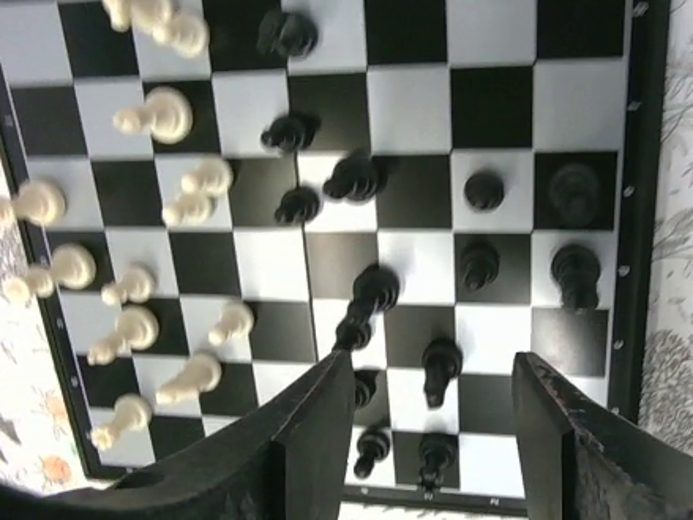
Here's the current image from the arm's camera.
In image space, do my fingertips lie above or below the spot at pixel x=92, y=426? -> Above
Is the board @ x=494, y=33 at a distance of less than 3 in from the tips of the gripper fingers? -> No
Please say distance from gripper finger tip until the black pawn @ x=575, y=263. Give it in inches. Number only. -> 4.3
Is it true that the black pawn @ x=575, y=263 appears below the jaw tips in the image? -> No
